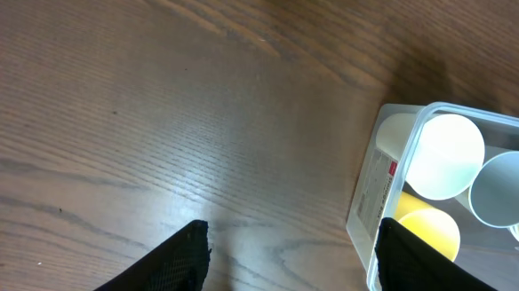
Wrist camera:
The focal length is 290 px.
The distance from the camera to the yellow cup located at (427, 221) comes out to 27 centimetres.
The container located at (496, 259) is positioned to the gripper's right.
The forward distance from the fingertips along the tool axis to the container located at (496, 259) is 21 centimetres.
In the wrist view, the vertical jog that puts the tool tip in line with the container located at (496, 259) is 26 centimetres down.
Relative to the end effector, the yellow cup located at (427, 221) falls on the right.
